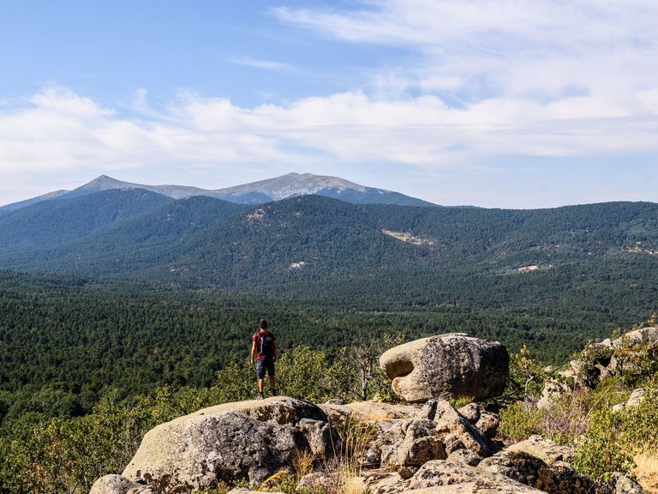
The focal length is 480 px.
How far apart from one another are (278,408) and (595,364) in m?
19.3

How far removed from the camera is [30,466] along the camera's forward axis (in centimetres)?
4381

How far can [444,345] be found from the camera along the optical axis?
78.6 feet

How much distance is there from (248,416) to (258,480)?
7.18ft

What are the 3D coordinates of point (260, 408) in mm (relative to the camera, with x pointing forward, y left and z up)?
(15260, 2212, -5177)

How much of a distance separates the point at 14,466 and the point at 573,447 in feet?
170

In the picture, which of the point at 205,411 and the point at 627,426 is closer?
the point at 627,426

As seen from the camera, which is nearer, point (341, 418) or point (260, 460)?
point (260, 460)

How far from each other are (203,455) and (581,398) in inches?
579

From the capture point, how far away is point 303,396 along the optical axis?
4782cm

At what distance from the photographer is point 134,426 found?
4384 centimetres

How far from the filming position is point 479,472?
7.87 metres

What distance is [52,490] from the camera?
40784 millimetres

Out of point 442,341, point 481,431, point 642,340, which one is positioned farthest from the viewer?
point 642,340

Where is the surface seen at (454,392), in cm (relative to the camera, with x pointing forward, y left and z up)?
(2329, -600, -701)

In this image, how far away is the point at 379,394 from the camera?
26.8 metres

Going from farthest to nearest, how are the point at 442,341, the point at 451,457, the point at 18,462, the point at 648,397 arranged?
the point at 18,462 → the point at 442,341 → the point at 648,397 → the point at 451,457

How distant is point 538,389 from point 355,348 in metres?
20.0

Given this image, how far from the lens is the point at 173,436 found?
544 inches

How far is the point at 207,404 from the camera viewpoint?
47.4 m

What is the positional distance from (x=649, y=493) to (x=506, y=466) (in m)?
2.70

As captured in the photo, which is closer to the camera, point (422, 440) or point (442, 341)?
point (422, 440)

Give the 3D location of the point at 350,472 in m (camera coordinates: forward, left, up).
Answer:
(10.76, -0.48, -5.04)
